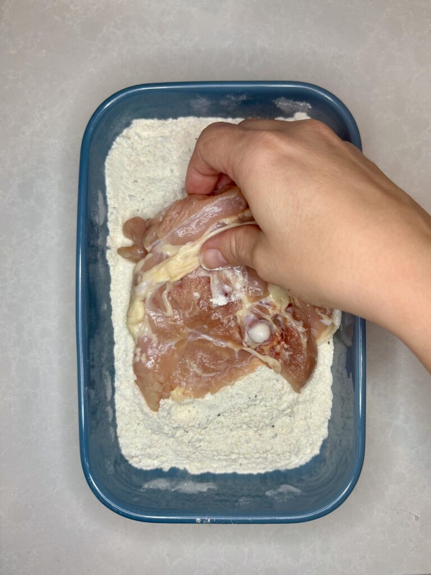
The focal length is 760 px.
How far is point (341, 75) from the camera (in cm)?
48.3
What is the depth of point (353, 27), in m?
0.483
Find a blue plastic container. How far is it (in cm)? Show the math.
Location: (97, 337)
Edges: (169, 85), (224, 520)
Apparent size = sqrt((224 - 169)^2 + (520 - 85)^2) = 438 px
Real size ≈ 25.8 cm
Distance from the camera = focal length * real size / apparent size = 760 * 25.8 / 438 = 44.8 cm
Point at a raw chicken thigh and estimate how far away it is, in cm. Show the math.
Location: (210, 307)
Edges: (130, 219), (296, 390)
Apparent size = sqrt((296 - 130)^2 + (390 - 219)^2) = 238 px
Real size ≈ 14.1 cm
Distance from the camera = focal length * real size / apparent size = 760 * 14.1 / 238 = 45.0 cm
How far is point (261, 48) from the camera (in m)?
0.481
